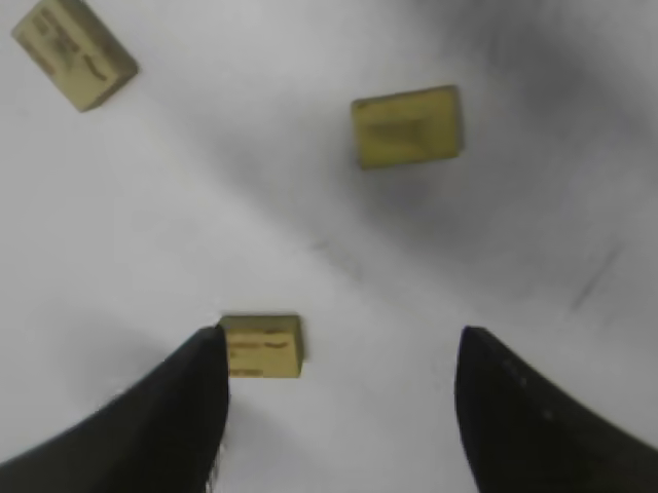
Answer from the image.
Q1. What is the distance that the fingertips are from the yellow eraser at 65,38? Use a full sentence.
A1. From the fingertips, the distance to the yellow eraser at 65,38 comes to 13 centimeters.

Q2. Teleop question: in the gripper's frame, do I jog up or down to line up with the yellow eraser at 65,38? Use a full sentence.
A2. To aim directly at the yellow eraser at 65,38, the end effector must shift, in its own frame, up.

